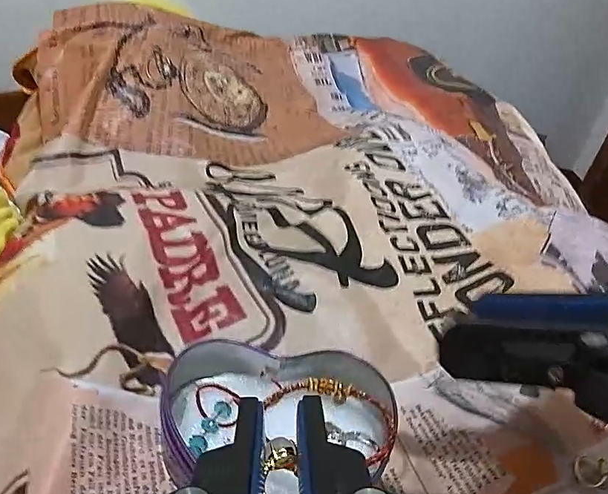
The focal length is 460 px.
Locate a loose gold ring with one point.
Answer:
[590, 469]

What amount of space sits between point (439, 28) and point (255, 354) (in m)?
1.606

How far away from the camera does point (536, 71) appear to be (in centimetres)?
167.1

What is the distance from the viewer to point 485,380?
12.1 cm

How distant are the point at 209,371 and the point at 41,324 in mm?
88

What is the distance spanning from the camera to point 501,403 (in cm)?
20.1

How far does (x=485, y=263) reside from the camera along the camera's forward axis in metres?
0.312

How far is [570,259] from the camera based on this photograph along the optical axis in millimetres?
330

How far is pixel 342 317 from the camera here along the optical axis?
0.262 meters

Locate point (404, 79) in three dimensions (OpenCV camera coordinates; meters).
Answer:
(0.174, -0.291, 0.738)

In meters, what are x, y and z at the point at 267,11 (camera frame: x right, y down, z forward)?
(-0.105, -0.745, 1.298)

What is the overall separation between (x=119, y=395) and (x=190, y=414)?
38mm

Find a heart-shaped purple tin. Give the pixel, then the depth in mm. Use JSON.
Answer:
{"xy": [224, 351], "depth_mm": 199}

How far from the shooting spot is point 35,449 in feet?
0.500

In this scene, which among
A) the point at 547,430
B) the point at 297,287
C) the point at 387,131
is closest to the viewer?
the point at 547,430

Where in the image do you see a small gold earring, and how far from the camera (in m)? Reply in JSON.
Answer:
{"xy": [282, 455], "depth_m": 0.158}

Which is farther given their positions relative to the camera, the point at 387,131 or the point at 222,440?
the point at 387,131

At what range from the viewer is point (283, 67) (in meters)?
0.719

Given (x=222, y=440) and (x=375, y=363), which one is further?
(x=375, y=363)

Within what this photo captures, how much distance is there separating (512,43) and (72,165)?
1734 mm
